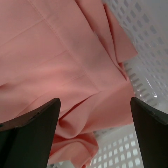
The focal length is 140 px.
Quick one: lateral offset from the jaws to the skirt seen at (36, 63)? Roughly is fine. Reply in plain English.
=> My estimate is 8 cm left.
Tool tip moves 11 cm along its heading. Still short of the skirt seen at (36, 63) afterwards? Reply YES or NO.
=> NO
